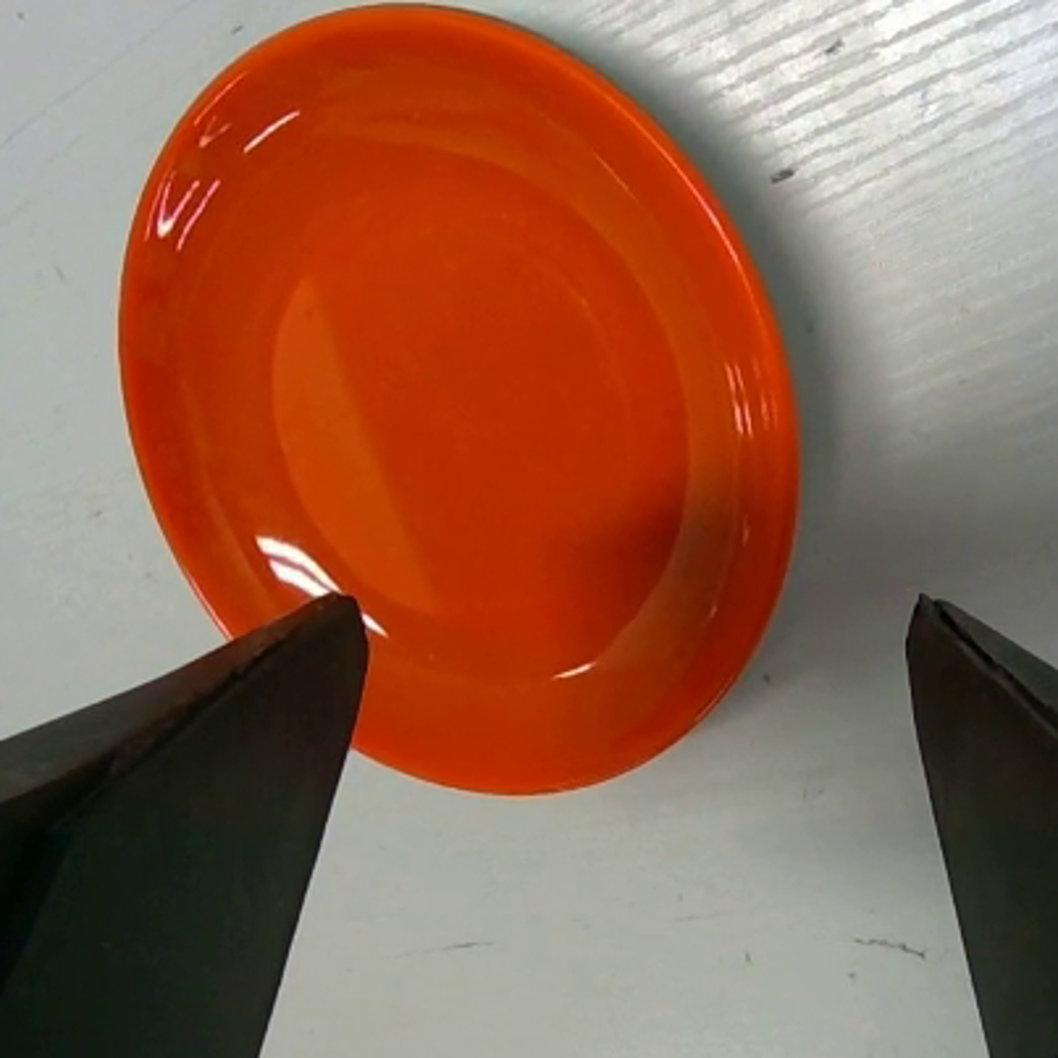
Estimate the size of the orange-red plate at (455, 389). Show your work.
Real size ≈ 14.8 cm
Opposite edges: (276, 35), (640, 763)
Size in pixels = √((640 - 276)² + (763 - 35)²) = 814 px
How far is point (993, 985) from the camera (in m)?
0.113
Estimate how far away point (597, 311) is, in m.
0.192
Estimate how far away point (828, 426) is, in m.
0.190
